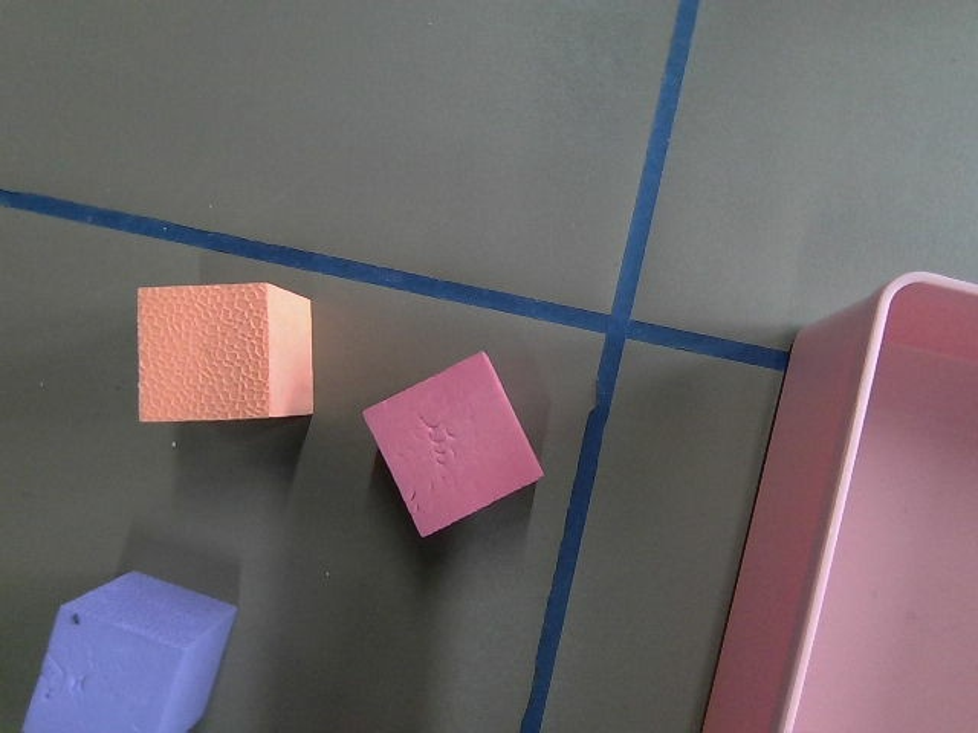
<question>How wide do my fingers need to spread to hold the magenta cube, in m?</question>
<answer>0.059m</answer>
<question>what depth is the magenta cube at
In m, please.</question>
<answer>0.308m</answer>
